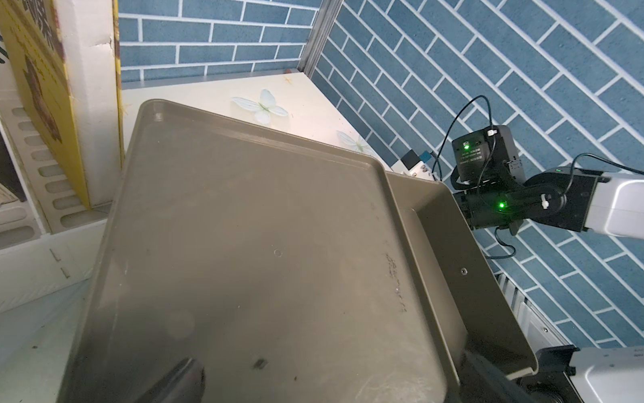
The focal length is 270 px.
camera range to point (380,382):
15 cm
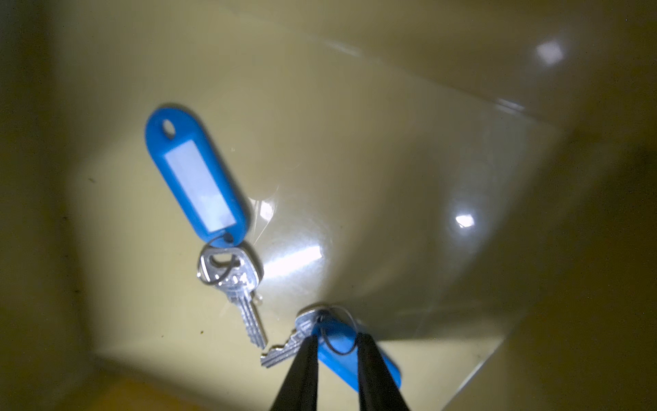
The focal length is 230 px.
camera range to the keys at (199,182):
8 cm
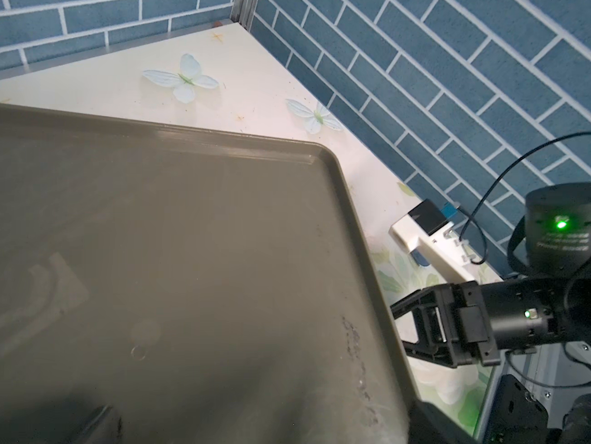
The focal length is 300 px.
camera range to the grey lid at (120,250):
12 cm
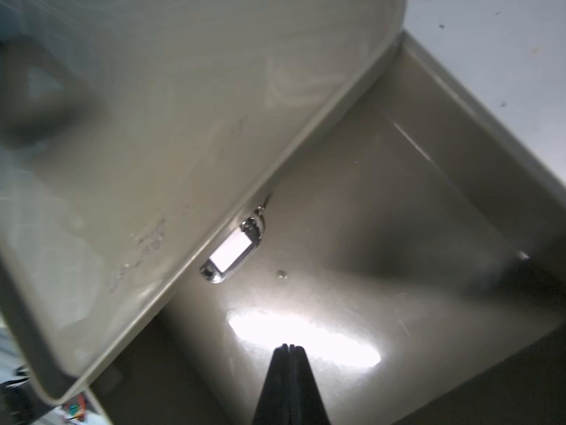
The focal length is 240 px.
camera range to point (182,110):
9 cm
